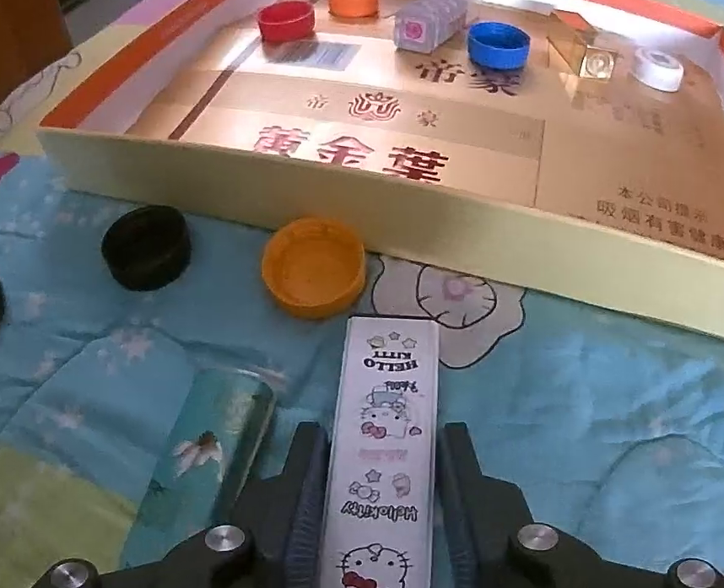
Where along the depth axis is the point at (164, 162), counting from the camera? The depth is 160 millimetres.
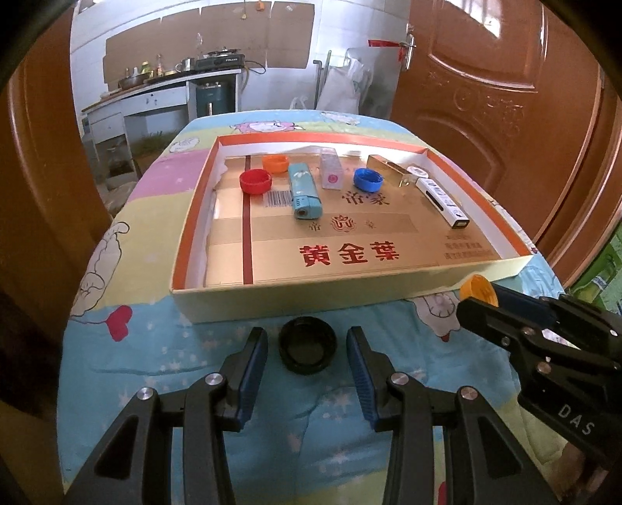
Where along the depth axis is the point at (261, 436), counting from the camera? The depth is 93 millimetres.
